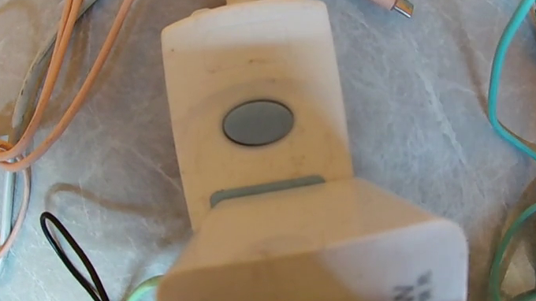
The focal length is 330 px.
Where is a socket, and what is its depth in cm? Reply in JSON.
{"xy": [256, 83], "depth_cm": 9.1}
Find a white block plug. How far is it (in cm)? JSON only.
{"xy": [311, 273], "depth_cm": 5.3}
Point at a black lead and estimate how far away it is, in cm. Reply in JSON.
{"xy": [91, 265], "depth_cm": 12.1}
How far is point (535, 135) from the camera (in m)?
0.127
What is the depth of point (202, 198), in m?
0.093
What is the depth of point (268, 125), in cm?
9.1
